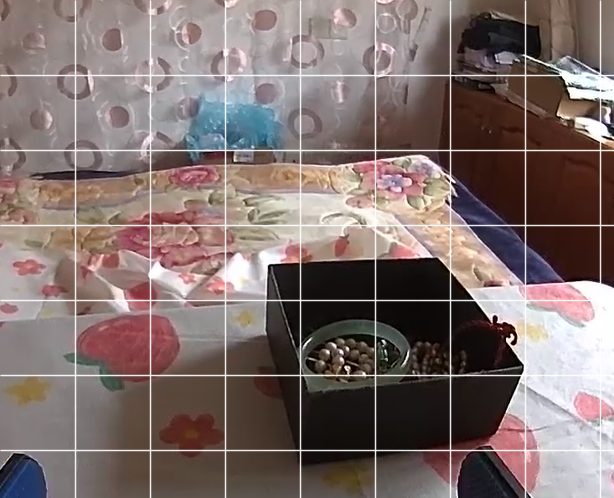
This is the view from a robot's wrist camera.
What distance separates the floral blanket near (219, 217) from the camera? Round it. About 1.2 meters
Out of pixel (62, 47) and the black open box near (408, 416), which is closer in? The black open box near (408, 416)
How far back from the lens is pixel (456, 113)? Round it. About 2.2 meters
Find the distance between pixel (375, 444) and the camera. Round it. About 0.3 meters
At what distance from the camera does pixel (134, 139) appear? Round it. About 2.0 meters
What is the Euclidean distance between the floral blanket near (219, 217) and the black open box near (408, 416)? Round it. About 1.0 meters
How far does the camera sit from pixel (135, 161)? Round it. About 2.1 meters
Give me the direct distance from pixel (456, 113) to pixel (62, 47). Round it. About 1.7 meters
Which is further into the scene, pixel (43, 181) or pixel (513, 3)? Pixel (513, 3)
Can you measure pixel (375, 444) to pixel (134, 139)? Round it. About 2.0 meters
